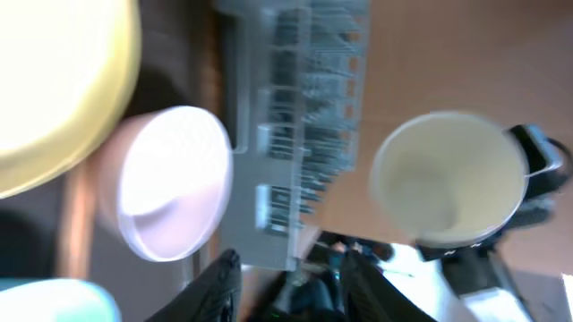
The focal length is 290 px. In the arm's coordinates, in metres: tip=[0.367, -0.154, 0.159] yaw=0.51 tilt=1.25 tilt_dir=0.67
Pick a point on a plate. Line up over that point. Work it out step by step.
Plate: pixel (54, 81)
Spot straight below the gripper: (7, 200)
Error right in the picture ≈ 0.044 m
Error up in the picture ≈ 0.053 m
Picture right, in the arm's axes = (cos(yaw), sin(yaw)) = (cos(0.51), sin(0.51)) = (0.873, 0.488)
Picture up, in the arm's axes = (-sin(yaw), cos(yaw)) = (-0.488, 0.873)
Move = error right × picture right + error up × picture up = 0.044 × (0.873, 0.488) + 0.053 × (-0.488, 0.873) = (0.013, 0.068) m
New position = tip + move = (0.367, -0.154) + (0.013, 0.068) = (0.380, -0.086) m
Length of the move = √(0.013² + 0.068²) = 0.069 m
Lined up before the move (within 0.02 m)? 0.069 ≥ 0.02, so no
